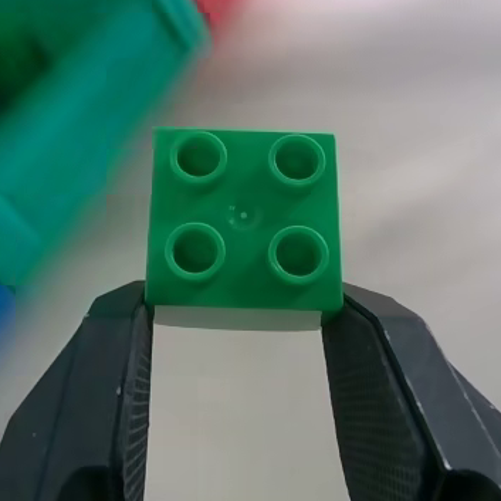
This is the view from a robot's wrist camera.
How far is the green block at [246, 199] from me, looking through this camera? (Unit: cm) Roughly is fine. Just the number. 9
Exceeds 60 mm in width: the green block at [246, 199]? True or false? false
